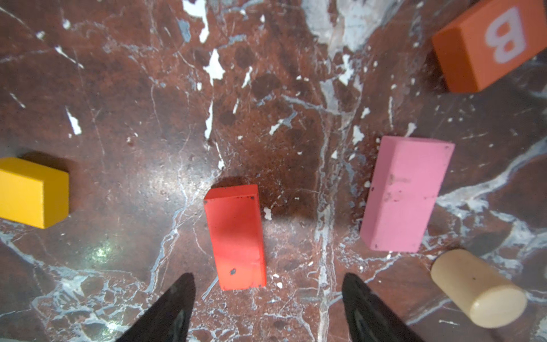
Trimming the image upward from its lower edge, which of the pink brick @ column 413, row 160 or the tan cylinder @ column 489, row 298 is the last to be trimmed off?
a) the tan cylinder
b) the pink brick
Answer: b) the pink brick
Using screen coordinates where y increases downward, is the dy needed to move a cursor from the tan cylinder @ column 489, row 298 to the pink brick @ column 413, row 160 negative or positive?
a) negative
b) positive
Answer: a) negative
